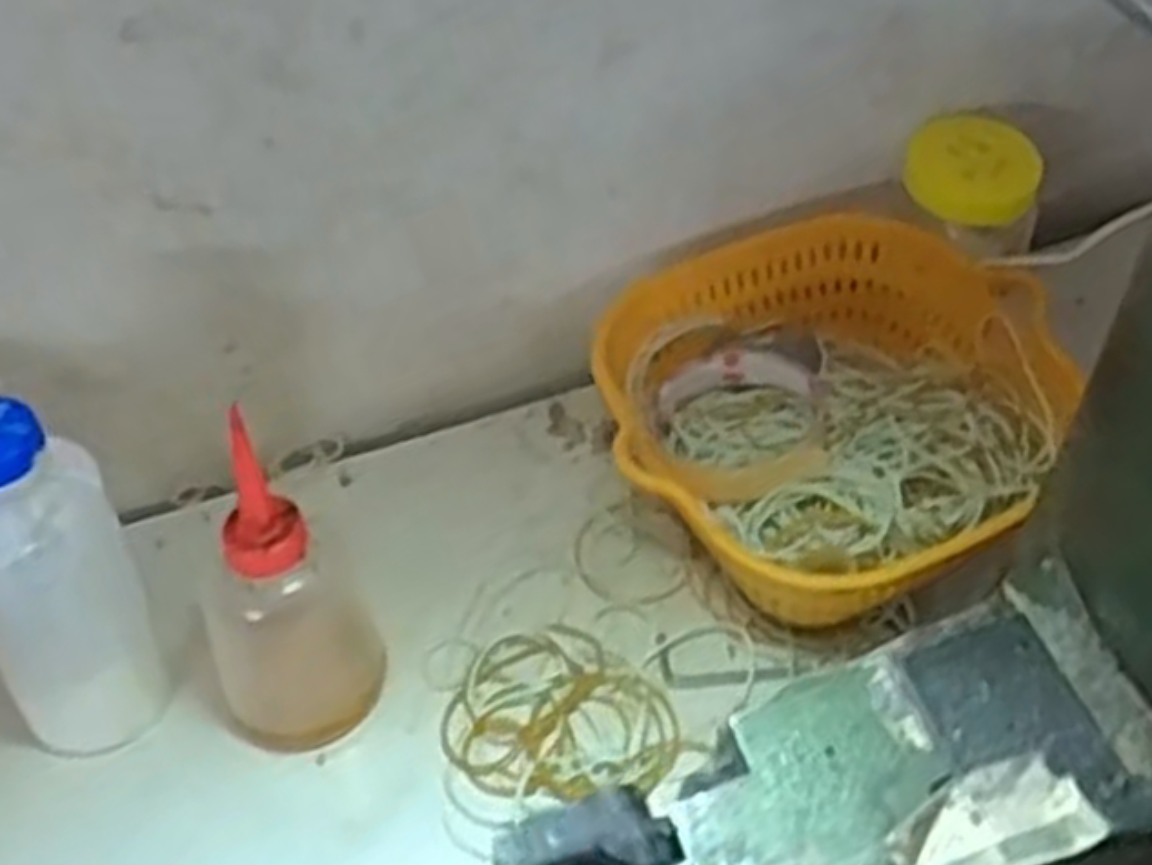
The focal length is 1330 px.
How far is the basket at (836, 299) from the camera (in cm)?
65.2
